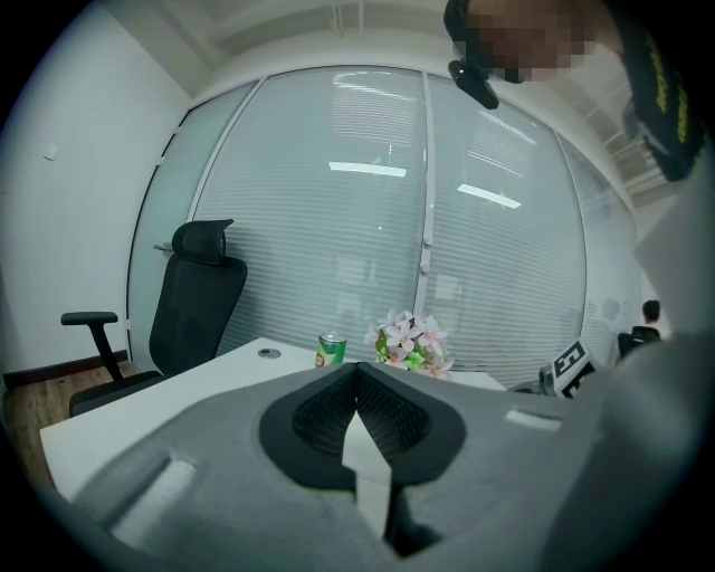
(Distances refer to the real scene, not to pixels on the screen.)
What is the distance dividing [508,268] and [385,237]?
0.526 metres

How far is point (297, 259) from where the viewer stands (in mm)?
601

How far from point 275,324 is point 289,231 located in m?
0.359

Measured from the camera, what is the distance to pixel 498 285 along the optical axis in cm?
54.8

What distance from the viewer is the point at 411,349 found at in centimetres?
27.8

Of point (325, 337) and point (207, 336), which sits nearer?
point (325, 337)

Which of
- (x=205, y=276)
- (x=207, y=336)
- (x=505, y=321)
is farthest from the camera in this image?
(x=505, y=321)

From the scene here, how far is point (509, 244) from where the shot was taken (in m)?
0.549

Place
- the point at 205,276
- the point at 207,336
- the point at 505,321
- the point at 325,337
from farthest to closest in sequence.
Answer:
the point at 505,321 → the point at 205,276 → the point at 207,336 → the point at 325,337

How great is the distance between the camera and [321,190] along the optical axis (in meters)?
0.603

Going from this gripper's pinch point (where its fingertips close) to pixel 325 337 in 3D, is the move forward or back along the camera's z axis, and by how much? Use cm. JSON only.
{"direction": "forward", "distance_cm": 25.0}

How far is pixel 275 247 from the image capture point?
60.7 centimetres

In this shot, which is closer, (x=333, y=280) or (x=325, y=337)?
(x=325, y=337)

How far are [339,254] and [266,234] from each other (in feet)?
1.018

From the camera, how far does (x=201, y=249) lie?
1.557 ft

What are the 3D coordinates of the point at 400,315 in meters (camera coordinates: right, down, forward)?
(0.099, 0.073, 0.369)

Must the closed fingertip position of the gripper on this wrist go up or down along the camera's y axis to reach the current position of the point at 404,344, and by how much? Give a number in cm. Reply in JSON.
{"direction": "down", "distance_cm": 5.6}

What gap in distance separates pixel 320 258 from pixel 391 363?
17.10 inches

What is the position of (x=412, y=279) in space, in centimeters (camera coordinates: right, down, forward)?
(19.9, -1.2, 57.7)

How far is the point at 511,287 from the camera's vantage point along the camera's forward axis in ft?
1.785

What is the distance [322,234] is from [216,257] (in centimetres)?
38.0

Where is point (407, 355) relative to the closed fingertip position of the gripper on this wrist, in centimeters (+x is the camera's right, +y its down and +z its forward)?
(8.1, 7.4, 16.5)

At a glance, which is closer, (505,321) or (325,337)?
(325,337)

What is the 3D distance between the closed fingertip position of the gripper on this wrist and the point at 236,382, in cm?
33.5

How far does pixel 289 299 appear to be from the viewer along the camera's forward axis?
0.597 metres

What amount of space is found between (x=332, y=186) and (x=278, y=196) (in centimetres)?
22.6

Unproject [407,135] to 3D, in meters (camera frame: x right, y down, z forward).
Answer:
(0.226, -0.658, 0.591)
